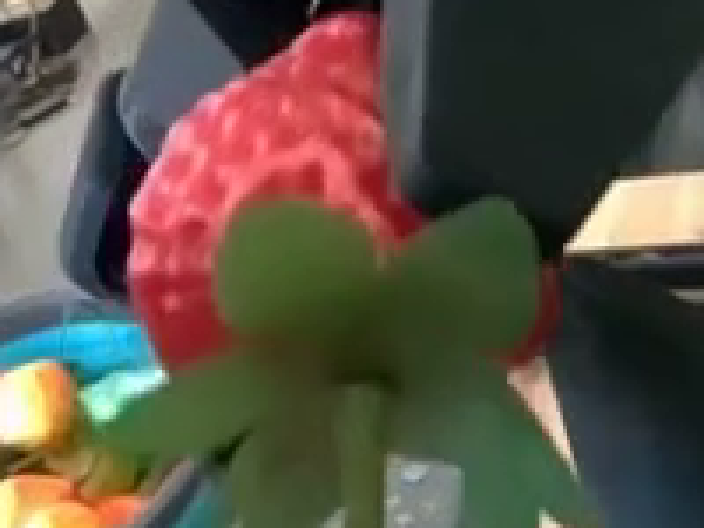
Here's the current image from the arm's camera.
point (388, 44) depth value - 0.09m
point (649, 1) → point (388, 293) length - 0.03m
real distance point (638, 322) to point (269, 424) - 0.03m
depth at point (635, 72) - 0.09m
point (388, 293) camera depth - 0.08m
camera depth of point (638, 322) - 0.10m
